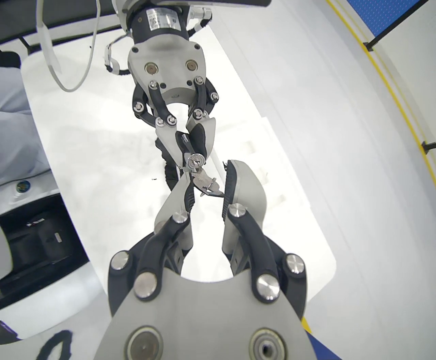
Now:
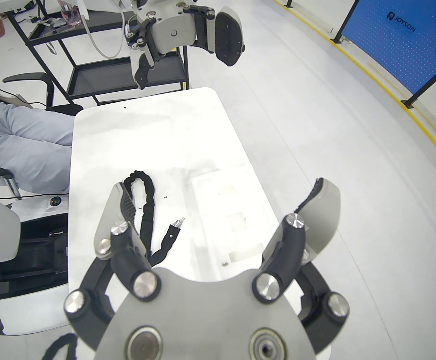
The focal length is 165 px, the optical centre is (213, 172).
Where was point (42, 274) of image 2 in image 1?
[39, 269]
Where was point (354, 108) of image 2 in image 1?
[324, 49]
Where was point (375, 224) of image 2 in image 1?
[337, 161]
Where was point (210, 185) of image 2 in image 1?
[229, 144]
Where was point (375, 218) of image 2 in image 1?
[338, 156]
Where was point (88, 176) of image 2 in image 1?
[72, 150]
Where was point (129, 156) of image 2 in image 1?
[121, 117]
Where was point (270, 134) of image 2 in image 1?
[248, 78]
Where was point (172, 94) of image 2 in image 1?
hidden
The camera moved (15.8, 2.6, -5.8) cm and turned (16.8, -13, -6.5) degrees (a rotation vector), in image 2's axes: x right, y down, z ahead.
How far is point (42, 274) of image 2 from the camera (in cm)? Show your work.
Same point in image 1: (39, 269)
Lens distortion: too large to triangulate
Estimated depth ≈ 64.6 cm
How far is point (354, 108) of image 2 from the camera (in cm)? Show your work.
Same point in image 1: (324, 49)
Lens distortion: too large to triangulate
Estimated depth ≈ 165.6 cm
